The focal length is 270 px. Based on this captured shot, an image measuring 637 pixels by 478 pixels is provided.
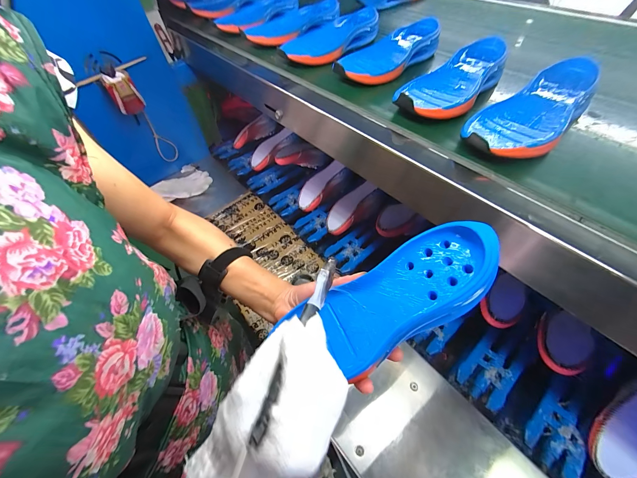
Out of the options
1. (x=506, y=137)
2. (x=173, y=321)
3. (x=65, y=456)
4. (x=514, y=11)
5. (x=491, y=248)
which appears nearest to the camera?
(x=65, y=456)

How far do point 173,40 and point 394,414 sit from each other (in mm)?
1299

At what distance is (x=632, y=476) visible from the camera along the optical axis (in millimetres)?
440

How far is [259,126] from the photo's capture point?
1.06 metres

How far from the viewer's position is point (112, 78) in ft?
2.21

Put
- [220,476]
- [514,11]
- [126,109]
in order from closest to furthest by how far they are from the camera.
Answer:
[220,476] < [514,11] < [126,109]

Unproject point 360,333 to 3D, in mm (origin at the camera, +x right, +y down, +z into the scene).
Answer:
(44, 98, 277)

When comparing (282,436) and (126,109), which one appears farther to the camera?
(126,109)

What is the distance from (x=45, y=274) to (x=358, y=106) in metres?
0.44

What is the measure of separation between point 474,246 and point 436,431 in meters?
0.42

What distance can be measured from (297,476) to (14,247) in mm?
229

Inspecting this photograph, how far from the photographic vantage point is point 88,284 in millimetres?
177

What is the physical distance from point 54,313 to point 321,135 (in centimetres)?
41.7

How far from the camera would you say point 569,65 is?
0.39 meters

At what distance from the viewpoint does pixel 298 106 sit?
1.569 feet

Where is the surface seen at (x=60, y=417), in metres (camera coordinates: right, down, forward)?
(-0.149, 0.104, 0.156)

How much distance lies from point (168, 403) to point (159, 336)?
108 mm

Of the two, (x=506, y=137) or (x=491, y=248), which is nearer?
(x=491, y=248)

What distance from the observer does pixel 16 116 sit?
0.17m

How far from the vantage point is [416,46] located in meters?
0.49

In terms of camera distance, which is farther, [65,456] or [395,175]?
[395,175]

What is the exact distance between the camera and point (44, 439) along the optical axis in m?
0.15

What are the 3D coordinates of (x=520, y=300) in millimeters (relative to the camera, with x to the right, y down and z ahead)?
(389, 118, 514)
